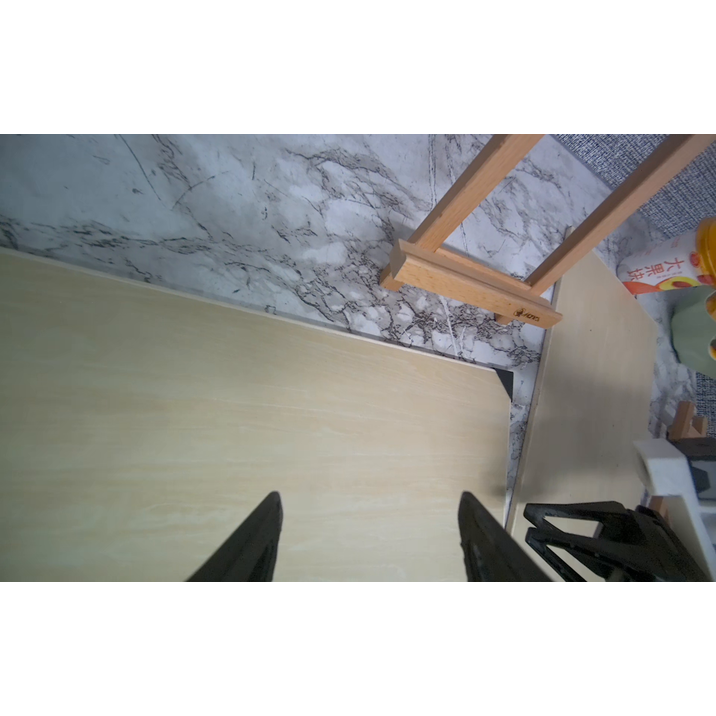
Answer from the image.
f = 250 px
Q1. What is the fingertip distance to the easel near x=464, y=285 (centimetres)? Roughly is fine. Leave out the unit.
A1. 17

